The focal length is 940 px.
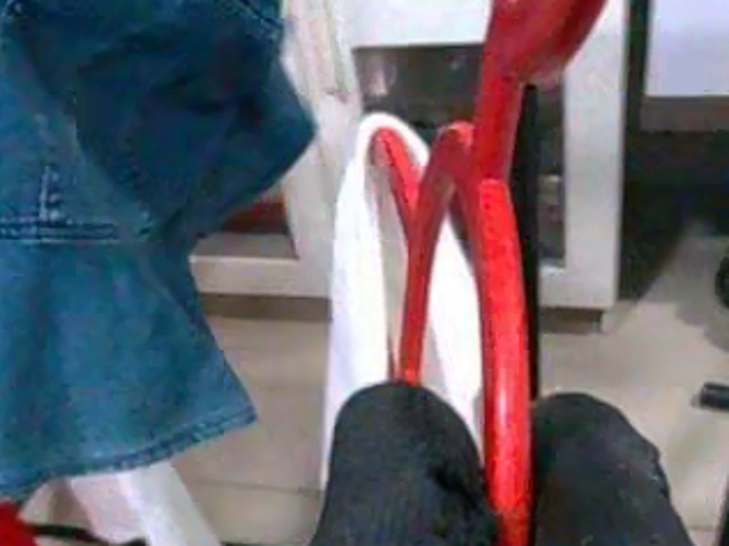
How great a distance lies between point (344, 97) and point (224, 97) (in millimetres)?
540

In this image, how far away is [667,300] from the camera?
4.128 feet

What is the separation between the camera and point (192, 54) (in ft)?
1.535

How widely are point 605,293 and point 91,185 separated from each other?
828 mm

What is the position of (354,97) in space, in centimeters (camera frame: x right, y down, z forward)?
(-1.0, -18.8, 102.8)

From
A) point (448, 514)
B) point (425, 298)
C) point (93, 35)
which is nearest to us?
point (448, 514)

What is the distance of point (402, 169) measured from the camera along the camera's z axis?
14.5 centimetres

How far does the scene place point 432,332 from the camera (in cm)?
11.6

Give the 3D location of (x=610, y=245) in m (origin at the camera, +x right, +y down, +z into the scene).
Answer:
(0.298, -0.032, 1.121)

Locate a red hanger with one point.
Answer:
(504, 282)

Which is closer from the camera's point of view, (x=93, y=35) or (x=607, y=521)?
(x=607, y=521)

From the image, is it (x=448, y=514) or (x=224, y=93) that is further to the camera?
(x=224, y=93)

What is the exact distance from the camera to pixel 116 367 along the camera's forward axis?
50.3 cm

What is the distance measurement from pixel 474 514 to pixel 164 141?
18.02 inches

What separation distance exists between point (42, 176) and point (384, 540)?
1.413 ft

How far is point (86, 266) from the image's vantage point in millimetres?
483

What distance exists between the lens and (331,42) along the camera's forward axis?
987mm

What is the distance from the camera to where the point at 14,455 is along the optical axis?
487mm
